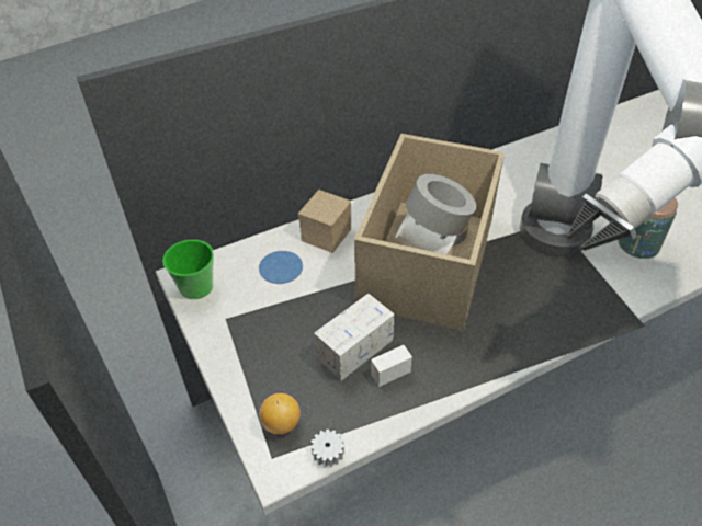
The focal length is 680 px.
<question>Find which of the box near (x=391, y=365) and the cup near (x=191, y=262) lies farther from the camera.
1. the box 2. the cup</question>
<answer>2</answer>
<question>Find which of the spot at pixel (x=78, y=242) and the spot at pixel (x=180, y=296) lies farther from the camera.
1. the spot at pixel (x=78, y=242) 2. the spot at pixel (x=180, y=296)</question>
<answer>1</answer>
<question>Find which of the spot at pixel (x=291, y=237) and the spot at pixel (x=445, y=298) lies farther from the camera.
1. the spot at pixel (x=291, y=237) 2. the spot at pixel (x=445, y=298)</question>
<answer>1</answer>
<question>Find which of the spot at pixel (x=422, y=382) and the spot at pixel (x=456, y=247) lies farther from the camera.
1. the spot at pixel (x=456, y=247) 2. the spot at pixel (x=422, y=382)</question>
<answer>1</answer>
